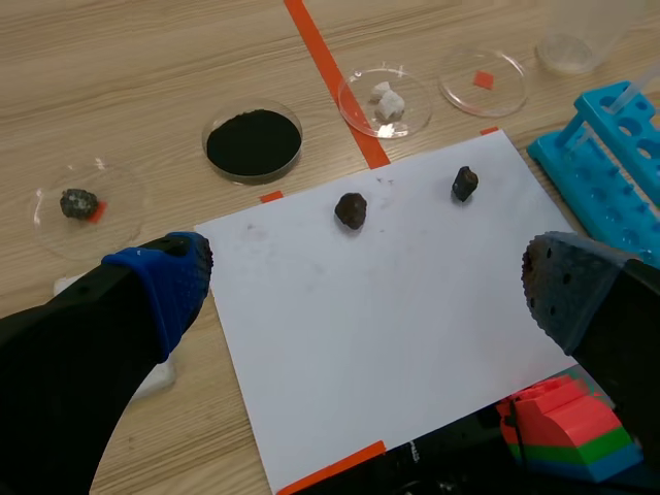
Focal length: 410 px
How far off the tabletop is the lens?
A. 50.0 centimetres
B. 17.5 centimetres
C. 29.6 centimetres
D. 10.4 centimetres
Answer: C
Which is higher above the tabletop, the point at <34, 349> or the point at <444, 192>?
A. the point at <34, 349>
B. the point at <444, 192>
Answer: A
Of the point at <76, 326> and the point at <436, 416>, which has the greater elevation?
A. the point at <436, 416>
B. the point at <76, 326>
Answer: B
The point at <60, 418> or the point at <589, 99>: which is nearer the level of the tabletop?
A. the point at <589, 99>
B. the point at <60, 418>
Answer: A
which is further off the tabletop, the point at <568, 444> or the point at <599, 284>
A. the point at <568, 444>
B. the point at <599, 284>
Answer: B
